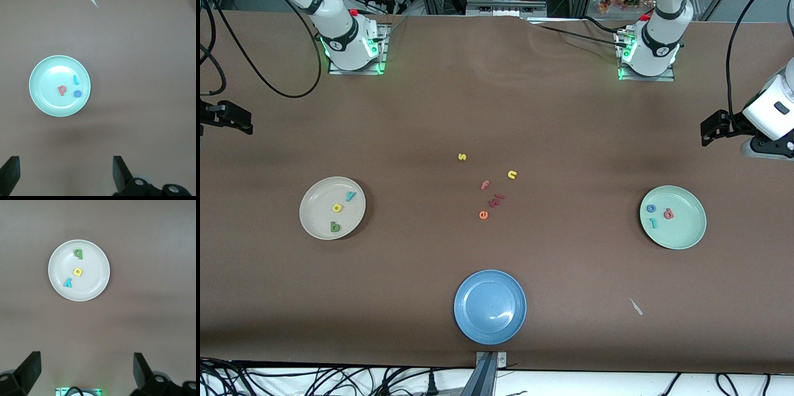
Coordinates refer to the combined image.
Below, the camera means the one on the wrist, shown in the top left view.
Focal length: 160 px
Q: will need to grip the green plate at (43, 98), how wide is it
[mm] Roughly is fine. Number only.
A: 198
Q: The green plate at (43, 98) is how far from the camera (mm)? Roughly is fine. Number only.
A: 528
